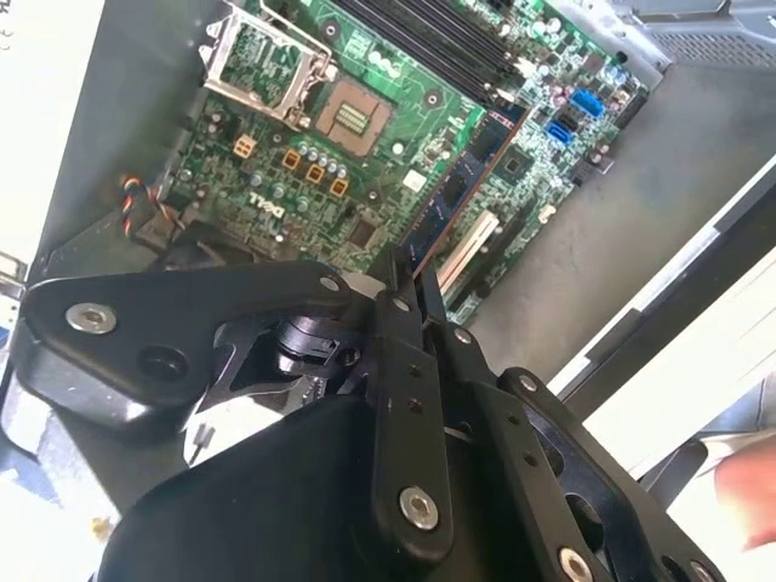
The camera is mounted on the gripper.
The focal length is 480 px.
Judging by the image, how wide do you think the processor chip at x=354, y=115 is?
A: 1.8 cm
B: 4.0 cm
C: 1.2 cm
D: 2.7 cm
B

